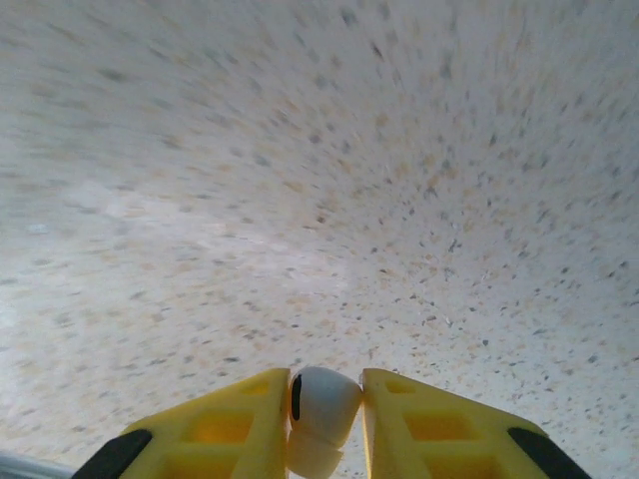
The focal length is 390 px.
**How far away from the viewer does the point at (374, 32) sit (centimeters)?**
10.9 cm

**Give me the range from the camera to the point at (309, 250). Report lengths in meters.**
0.139 m

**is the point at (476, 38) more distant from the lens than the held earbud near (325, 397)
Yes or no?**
yes

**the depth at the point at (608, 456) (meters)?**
0.183 m

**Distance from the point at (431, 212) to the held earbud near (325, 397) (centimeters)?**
7.6 cm

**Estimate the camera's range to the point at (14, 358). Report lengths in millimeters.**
161 mm

